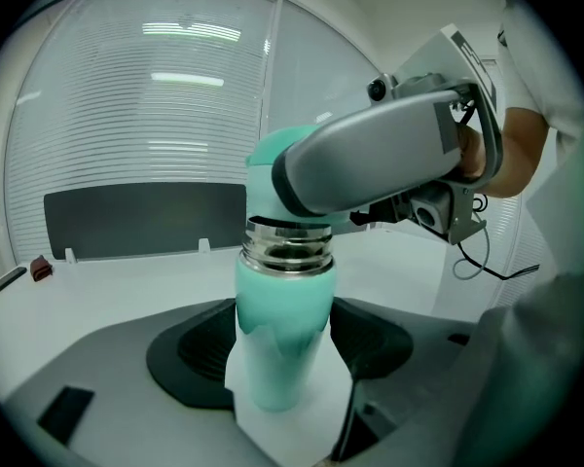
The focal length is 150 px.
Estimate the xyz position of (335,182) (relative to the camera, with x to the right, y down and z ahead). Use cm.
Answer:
(1.3, -1.5, 4.2)

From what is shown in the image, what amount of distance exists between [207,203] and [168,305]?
0.346 metres

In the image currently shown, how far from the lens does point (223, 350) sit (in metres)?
0.066

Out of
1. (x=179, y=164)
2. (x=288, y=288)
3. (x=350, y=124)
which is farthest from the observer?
(x=179, y=164)

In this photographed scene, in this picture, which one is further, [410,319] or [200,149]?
[200,149]

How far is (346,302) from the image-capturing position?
0.265 ft

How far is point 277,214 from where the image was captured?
60 mm

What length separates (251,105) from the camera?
472 mm

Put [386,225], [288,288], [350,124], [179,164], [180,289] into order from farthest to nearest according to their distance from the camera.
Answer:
[386,225] > [179,164] > [180,289] > [288,288] > [350,124]

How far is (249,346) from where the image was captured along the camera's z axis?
8.0 centimetres

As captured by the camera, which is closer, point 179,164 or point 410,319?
point 410,319

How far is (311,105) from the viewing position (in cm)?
61.7

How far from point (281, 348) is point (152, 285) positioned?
0.387m

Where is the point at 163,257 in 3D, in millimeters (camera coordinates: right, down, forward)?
(-440, 85, 400)

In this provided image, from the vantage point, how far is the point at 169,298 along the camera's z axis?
0.244 meters

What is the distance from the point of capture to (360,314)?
0.210 ft

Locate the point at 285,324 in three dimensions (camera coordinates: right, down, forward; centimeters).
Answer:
(-0.3, 4.6, 6.7)

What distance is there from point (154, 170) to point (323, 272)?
1.959 feet

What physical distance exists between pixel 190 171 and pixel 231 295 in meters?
0.436

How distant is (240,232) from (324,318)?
1.736 ft

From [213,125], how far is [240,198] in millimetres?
298

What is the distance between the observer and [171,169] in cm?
38.6

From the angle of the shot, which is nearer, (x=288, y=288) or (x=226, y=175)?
(x=288, y=288)
